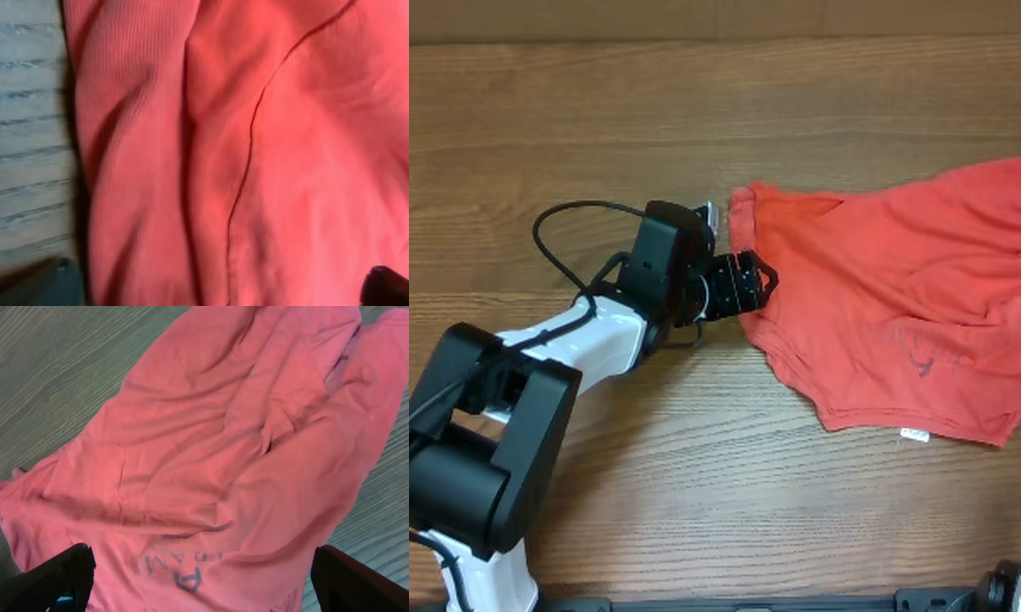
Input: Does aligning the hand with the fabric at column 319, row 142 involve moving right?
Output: yes
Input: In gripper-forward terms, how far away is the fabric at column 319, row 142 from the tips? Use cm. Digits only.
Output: 6.5
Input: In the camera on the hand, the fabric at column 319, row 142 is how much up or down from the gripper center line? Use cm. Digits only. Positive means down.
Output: -0.6
